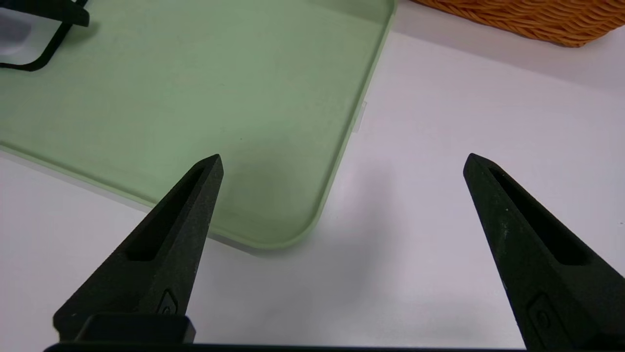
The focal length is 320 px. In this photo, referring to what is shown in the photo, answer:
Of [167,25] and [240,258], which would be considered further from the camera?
[167,25]

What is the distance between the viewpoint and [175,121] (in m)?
0.24

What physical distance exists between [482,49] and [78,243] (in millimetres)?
350

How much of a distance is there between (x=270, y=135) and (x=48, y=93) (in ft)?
0.60

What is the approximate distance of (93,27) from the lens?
0.909 ft

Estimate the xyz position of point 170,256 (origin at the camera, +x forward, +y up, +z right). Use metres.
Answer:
(0.075, -0.019, -0.035)

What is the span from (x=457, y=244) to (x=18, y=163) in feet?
1.03

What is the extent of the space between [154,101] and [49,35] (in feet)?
0.34

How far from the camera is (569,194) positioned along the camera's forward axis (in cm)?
22.7

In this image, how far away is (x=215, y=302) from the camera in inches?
7.59

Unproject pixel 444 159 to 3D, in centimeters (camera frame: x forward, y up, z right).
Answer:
(23.6, 1.4, 9.7)

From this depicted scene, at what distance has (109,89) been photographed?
9.91 inches

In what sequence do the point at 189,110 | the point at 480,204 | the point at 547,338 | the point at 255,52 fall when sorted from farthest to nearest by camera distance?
the point at 255,52, the point at 189,110, the point at 480,204, the point at 547,338

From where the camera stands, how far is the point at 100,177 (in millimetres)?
222

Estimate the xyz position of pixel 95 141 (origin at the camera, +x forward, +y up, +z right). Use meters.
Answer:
(0.233, 0.027, -0.162)

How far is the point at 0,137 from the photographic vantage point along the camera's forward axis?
23.3cm

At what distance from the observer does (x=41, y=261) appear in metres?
0.20

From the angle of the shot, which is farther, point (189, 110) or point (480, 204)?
point (189, 110)

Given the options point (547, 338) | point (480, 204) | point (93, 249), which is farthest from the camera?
point (93, 249)

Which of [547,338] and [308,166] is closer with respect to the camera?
[547,338]

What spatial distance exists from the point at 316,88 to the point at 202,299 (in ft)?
0.57

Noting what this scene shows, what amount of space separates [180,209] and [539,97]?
29.2 cm

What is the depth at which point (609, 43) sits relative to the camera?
28.7cm
